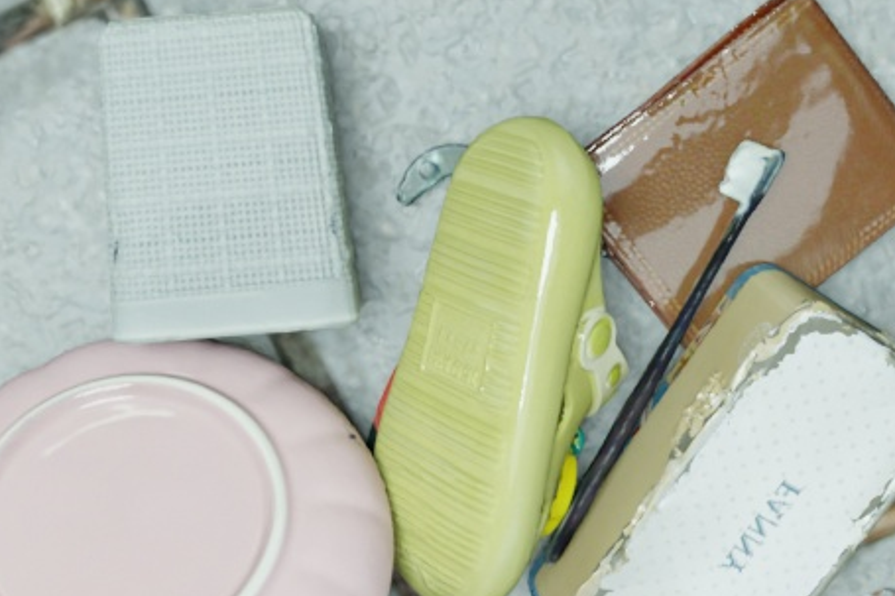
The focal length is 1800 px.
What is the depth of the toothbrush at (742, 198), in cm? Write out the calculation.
Edge pixels: (756, 141), (561, 553)
Real size across the view: about 17.5 cm
Size in pixels = sqrt((756 - 561)^2 + (553 - 141)^2) = 456 px
Depth = focal length * real size / size in pixels = 1800 * 17.5 / 456 = 69.1 cm
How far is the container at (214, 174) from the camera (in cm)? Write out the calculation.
Edge pixels: (228, 16), (228, 337)
Real size across the view: about 12.0 cm
Size in pixels = 337 - 16 = 321 px
Depth = focal length * real size / size in pixels = 1800 * 12.0 / 321 = 67.3 cm
